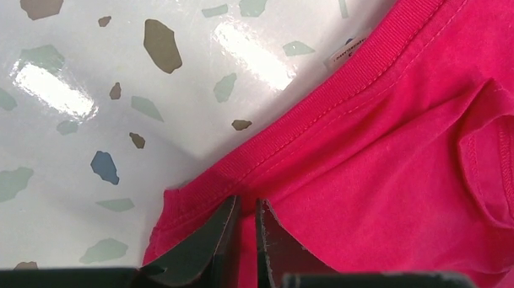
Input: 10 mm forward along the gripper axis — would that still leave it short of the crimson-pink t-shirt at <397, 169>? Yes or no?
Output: Yes
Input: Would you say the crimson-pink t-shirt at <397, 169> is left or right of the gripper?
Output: right
